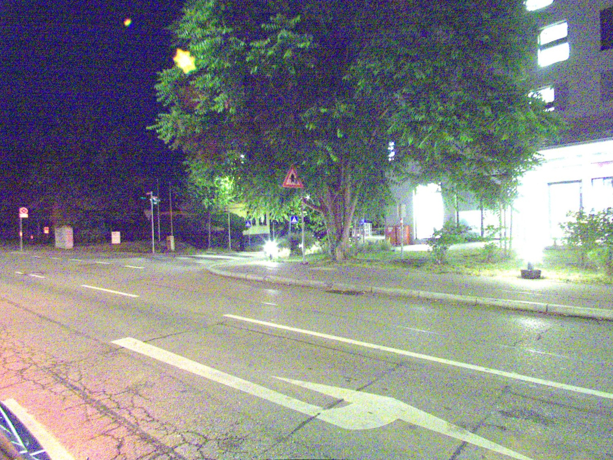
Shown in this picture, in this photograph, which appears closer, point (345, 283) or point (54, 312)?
point (54, 312)

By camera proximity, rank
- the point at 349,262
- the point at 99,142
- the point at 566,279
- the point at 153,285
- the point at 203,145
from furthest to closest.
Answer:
the point at 99,142
the point at 349,262
the point at 203,145
the point at 153,285
the point at 566,279

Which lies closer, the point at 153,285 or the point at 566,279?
the point at 566,279

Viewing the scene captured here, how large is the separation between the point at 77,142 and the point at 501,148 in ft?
96.1

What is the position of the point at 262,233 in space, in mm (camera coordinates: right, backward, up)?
(-5518, -48185, -414)

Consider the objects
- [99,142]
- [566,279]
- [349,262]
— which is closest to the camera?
[566,279]

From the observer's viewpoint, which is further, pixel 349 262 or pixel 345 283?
pixel 349 262

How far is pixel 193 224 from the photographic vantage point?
3931cm

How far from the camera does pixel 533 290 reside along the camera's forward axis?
7240mm

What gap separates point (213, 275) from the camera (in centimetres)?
1231

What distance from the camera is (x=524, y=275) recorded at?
8.72 metres

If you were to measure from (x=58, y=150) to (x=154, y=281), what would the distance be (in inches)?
1017

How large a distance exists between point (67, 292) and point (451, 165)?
11.6 metres

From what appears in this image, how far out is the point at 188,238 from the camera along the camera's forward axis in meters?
39.1

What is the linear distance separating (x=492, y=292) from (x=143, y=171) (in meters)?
30.8

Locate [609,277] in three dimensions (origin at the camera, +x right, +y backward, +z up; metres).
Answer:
(6.52, -8.17, -0.99)

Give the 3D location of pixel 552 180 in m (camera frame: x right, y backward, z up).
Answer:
(13.38, -20.64, 2.60)

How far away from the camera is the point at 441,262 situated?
1128 cm

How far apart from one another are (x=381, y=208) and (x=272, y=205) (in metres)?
4.18

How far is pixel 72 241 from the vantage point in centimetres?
2961

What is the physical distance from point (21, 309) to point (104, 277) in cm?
496

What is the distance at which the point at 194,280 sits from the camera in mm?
11028

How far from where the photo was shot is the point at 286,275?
1048 centimetres
